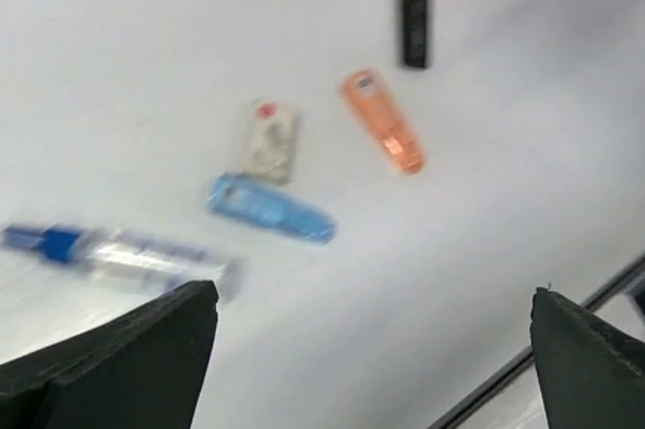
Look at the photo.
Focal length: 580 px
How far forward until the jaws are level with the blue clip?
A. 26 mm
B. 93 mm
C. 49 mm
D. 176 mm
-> D
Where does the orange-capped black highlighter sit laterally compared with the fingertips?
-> Right by 20 mm
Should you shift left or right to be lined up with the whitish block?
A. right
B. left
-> B
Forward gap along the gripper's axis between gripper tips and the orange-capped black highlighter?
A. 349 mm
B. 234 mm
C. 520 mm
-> A
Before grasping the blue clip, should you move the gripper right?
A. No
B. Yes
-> A
